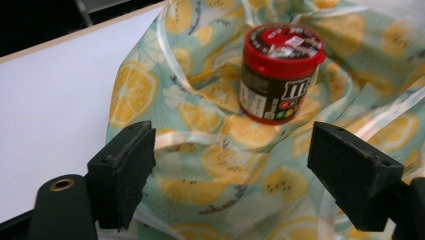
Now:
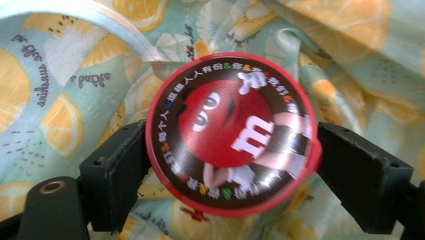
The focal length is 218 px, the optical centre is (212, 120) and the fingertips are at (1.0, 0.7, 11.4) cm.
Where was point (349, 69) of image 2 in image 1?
[348, 60]
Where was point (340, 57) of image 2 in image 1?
[343, 53]
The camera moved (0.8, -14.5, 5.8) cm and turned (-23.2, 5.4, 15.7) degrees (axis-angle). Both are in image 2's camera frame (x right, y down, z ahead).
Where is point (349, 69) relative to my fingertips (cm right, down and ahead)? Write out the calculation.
Same point in image 1: (348, 60)
Lens distortion: small
Corrected for the turn = (348, 60) rotated by (23.2, -5.4, -15.7) degrees = (314, -89)
Shift in y = -89 − 69 = -158 px
Pixels from centre = -89 − 120 = -209 px
Depth = (focal length × move down − pixels from centre × move ahead) / shift = (218 × (-14.5) − (-209) × 5.8) / (-158) = (-3161 − (-1212.2)) / (-158) = -1948.8 / (-158) = 12.3 cm
Right of the camera = (x − centre x) × depth / focal length = (349 − 212) × 12.3 / 218 = 7.7 cm
Down from the camera = (y − centre y) × depth / focal length = (69 − 120) × 12.3 / 218 = -2.9 cm
Offset = (right, down, depth) − fingertips = (7.7, -2.9, 12.3) − (1.0, 0.7, 11.4) = (6.7, -3.6, 0.9) cm
Would the fingertips close on that exact spot? no
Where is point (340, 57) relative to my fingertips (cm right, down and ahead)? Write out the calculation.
Same point in image 1: (343, 53)
Lens distortion: small
Corrected for the turn = (343, 53) rotated by (23.2, -5.4, -15.7) degrees = (307, -99)
Shift in y = -99 − 57 = -156 px
Pixels from centre = -99 − 120 = -219 px
Depth = (focal length × move down − pixels from centre × move ahead) / shift = (218 × (-14.5) − (-219) × 5.8) / (-156) = (-3161 − (-1270.2)) / (-156) = -1890.8 / (-156) = 12.1 cm
Right of the camera = (x − centre x) × depth / focal length = (340 − 212) × 12.1 / 218 = 7.1 cm
Down from the camera = (y − centre y) × depth / focal length = (57 − 120) × 12.1 / 218 = -3.5 cm
Offset = (right, down, depth) − fingertips = (7.1, -3.5, 12.1) − (1.0, 0.7, 11.4) = (6.1, -4.2, 0.7) cm
Would the fingertips close on that exact spot? no
